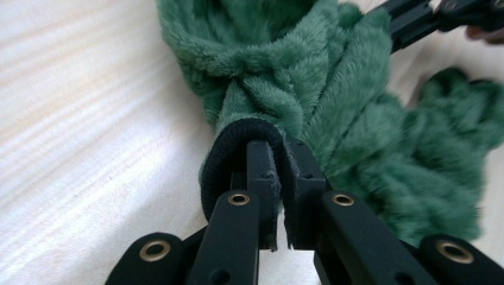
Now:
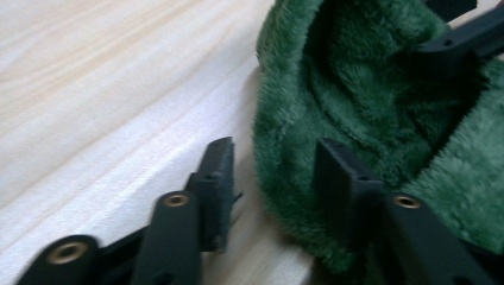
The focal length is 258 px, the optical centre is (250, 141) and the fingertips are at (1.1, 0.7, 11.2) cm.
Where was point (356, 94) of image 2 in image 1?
[234, 17]
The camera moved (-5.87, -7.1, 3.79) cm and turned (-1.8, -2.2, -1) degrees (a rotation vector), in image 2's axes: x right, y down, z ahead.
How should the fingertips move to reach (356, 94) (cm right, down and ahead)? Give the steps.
Same point in image 1: (234, 17)
Lens distortion: small
Corrected for the turn = (234, 17) rotated by (1.8, 2.2, 1) degrees = (246, 7)
Shift in x = 246 - 356 = -110 px
Pixels from centre = 246 - 250 = -4 px
Depth = (focal length * move right - pixels from centre * move ahead) / shift = (258 * (-5.87) - (-4) * 3.79) / (-110) = (-1514.46 - (-15.16)) / (-110) = -1499.3 / (-110) = 13.6 cm
Right of the camera = (x - centre x) * depth / focal length = (356 - 250) * 13.6 / 258 = 5.6 cm
Down from the camera = (y - centre y) * depth / focal length = (94 - 141) * 13.6 / 258 = -2.5 cm
Offset = (right, down, depth) - fingertips = (5.6, -2.5, 13.6) - (1.1, 0.7, 11.2) = (4.5, -3.2, 2.4) cm
Between the fingers? no
